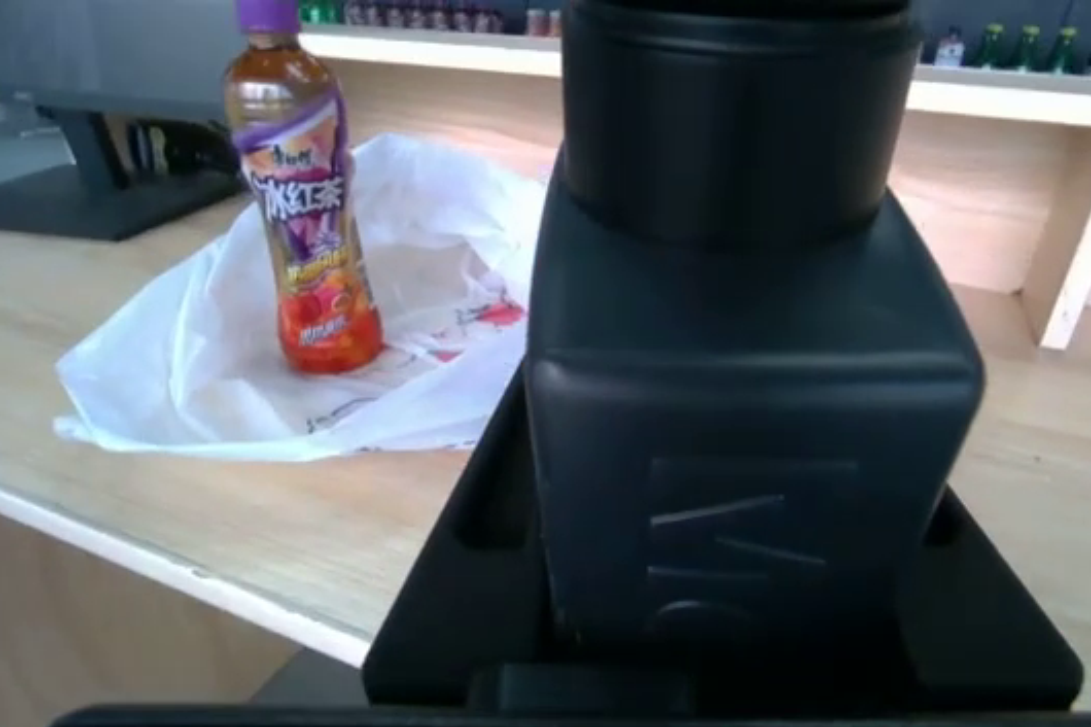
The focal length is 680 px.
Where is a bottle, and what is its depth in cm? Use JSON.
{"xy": [280, 85], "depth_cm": 36.3}
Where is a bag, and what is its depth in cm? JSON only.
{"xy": [180, 382], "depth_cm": 35.3}
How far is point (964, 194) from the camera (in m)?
0.575
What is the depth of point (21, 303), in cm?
55.2
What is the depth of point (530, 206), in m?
0.557
